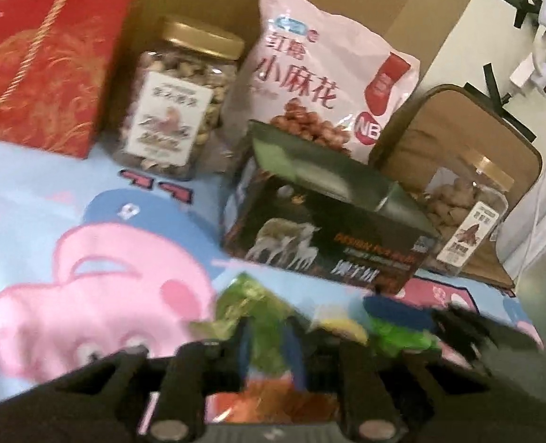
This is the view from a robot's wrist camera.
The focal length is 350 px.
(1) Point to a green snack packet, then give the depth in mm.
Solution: column 264, row 325, 241 millimetres
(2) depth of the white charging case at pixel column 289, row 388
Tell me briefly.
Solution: I don't see a white charging case.
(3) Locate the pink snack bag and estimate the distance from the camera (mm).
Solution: column 321, row 75, 363 millimetres
